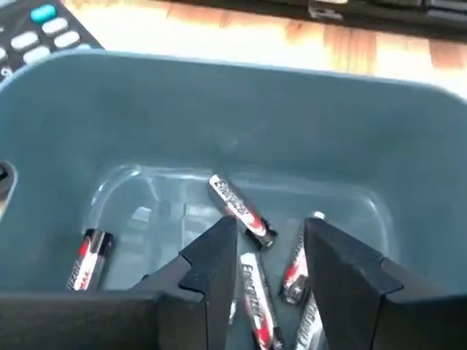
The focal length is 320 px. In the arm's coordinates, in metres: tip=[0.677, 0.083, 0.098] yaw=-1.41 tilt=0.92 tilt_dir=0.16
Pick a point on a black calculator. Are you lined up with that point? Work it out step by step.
Black calculator: at (9, 38)
Where the gripper would land, going straight down: (265, 278)
Gap right in the picture ≈ -0.157 m
Gap up in the picture ≈ 0.137 m
Picture right, in the arm's axes = (cos(yaw), sin(yaw)) = (cos(-1.41), sin(-1.41)) = (0.160, -0.987)
Picture up, in the arm's axes = (-sin(yaw), cos(yaw)) = (0.987, 0.160)
Move = gap right × picture right + gap up × picture up = -0.157 × (0.160, -0.987) + 0.137 × (0.987, 0.160) = (0.110, 0.177) m
Goal = tip + move = (0.677, 0.083) + (0.110, 0.177) = (0.787, 0.260) m
Distance to move = √(0.110² + 0.177²) = 0.208 m
Lined up (within 0.02 m)? 0.208 ≥ 0.02, so no
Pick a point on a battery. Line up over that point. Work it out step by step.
Battery: at (84, 278)
Where the gripper would land, going straight down: (265, 278)
Gap right in the picture ≈ -0.087 m
Gap up in the picture ≈ -0.002 m
Picture right, in the arm's axes = (cos(yaw), sin(yaw)) = (cos(-1.41), sin(-1.41)) = (0.160, -0.987)
Picture up, in the arm's axes = (-sin(yaw), cos(yaw)) = (0.987, 0.160)
Move = gap right × picture right + gap up × picture up = -0.087 × (0.160, -0.987) + (-0.002) × (0.987, 0.160) = (-0.016, 0.086) m
Goal = tip + move = (0.677, 0.083) + (-0.016, 0.086) = (0.661, 0.169) m
Distance to move = √((-0.016)² + 0.086²) = 0.087 m
Lined up before the move (within 0.02 m)? 0.087 ≥ 0.02, so no
